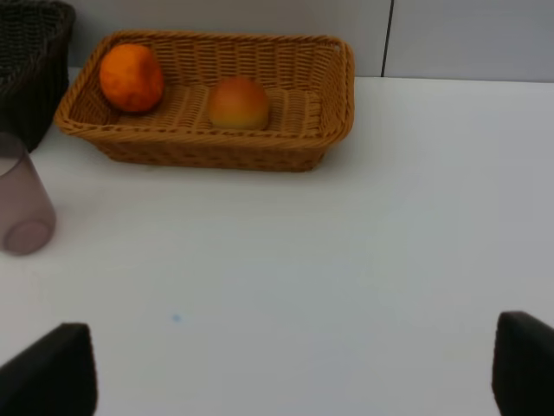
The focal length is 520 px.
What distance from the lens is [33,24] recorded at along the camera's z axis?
62.9 centimetres

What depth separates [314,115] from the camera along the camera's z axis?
0.593 meters

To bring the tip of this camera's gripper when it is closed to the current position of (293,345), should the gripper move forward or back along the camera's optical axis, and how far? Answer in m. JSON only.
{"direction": "forward", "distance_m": 0.289}

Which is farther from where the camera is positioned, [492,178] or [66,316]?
[492,178]

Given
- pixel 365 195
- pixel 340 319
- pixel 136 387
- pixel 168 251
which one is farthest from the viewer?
pixel 365 195

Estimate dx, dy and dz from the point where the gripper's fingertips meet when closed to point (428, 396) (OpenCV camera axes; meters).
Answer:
(0.105, 0.101, 0.258)

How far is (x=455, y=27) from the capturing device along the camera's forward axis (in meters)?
0.600

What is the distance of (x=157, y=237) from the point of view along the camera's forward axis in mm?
490

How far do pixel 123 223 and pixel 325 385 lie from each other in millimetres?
247

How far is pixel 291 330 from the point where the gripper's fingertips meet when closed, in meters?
0.305

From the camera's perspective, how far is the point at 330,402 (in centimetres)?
37.7

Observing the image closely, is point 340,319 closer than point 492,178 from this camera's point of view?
Yes

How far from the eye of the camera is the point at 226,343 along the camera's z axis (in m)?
0.412

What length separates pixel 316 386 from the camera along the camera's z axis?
385 millimetres

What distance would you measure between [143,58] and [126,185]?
14.4 cm

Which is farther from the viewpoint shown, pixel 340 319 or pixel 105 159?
pixel 105 159

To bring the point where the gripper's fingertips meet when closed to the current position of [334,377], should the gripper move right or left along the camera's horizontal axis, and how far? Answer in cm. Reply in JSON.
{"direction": "right", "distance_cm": 3.9}

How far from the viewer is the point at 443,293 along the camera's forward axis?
438 mm

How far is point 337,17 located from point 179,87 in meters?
0.205

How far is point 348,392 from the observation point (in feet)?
1.252

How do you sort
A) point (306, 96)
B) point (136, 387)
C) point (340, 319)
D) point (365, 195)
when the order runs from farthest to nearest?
point (306, 96), point (365, 195), point (340, 319), point (136, 387)

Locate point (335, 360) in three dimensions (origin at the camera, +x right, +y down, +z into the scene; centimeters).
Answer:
(4.6, 11.3, 39.9)

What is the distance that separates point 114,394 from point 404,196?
0.316 meters

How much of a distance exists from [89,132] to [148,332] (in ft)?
0.659

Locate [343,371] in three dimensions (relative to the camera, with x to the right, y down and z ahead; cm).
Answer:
(5.1, 11.9, 39.3)

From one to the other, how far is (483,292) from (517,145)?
20.6cm

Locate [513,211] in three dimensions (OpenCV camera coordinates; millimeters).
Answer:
(225, 0, 497)
